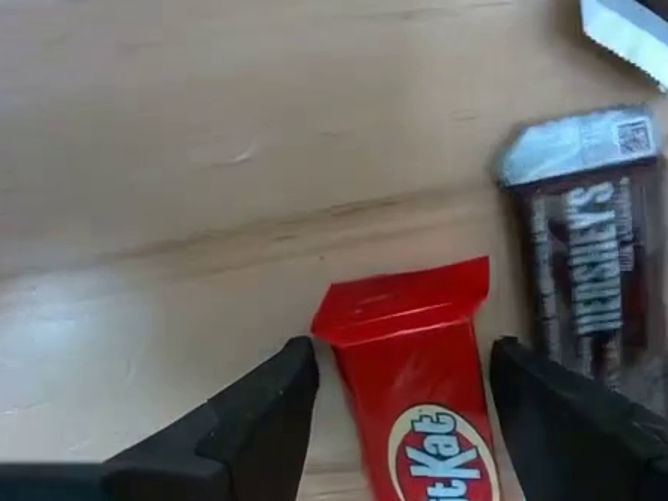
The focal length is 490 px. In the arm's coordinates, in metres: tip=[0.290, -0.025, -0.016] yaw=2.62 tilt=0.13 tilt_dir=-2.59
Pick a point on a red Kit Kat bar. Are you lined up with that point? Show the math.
Red Kit Kat bar: pixel (393, 321)
Where the gripper would land: (404, 360)
Offset right in the image ≈ -0.004 m
Offset up in the image ≈ 0.013 m
Image right, in the arm's axes = (cos(yaw), sin(yaw)) = (cos(2.62), sin(2.62)) = (-0.867, 0.498)
Image up, in the arm's axes = (-sin(yaw), cos(yaw)) = (-0.498, -0.867)
Move = offset right × image right + offset up × image up = -0.004 × (-0.867, 0.498) + 0.013 × (-0.498, -0.867) = (-0.003, -0.013) m
Target = tip + move = (0.290, -0.025) + (-0.003, -0.013) = (0.287, -0.038) m
Distance to move = √((-0.003)² + (-0.013)²) = 0.013 m
Lined up (within 0.02 m)? 0.013 < 0.02, so yes
